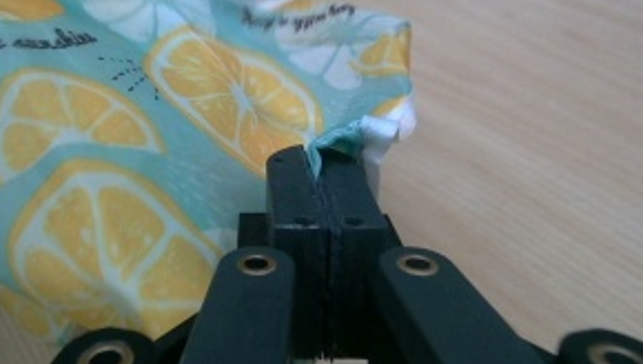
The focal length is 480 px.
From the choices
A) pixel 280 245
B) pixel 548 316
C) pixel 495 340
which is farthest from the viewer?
pixel 548 316

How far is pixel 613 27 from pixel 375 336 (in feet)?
1.09

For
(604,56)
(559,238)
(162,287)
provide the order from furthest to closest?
(604,56)
(559,238)
(162,287)

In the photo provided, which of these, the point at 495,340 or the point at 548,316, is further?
the point at 548,316

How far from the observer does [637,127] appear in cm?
26.5

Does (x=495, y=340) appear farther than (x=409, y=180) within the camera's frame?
No

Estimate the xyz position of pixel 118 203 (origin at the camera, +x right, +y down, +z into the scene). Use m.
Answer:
(-0.049, 0.005, 0.111)

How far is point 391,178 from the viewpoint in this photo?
0.752 feet

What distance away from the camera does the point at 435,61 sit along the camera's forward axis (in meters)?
0.29

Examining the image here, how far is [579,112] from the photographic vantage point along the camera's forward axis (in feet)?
0.89

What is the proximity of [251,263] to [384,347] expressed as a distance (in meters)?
0.02

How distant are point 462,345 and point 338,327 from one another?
0.101 ft

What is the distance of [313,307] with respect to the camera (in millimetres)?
84

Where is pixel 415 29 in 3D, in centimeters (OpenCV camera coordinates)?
(6.0, -9.8, 31.5)

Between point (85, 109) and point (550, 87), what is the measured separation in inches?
9.90

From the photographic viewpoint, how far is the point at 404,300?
65mm

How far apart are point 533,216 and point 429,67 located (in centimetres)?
10.9

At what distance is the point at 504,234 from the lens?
213mm

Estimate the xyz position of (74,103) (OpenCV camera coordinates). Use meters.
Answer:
(-0.068, -0.021, 0.123)

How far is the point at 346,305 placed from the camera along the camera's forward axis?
0.08 meters

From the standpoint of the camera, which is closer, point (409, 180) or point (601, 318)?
point (601, 318)

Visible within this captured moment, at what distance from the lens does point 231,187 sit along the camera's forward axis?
0.13 metres

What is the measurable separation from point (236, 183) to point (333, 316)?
0.198 ft
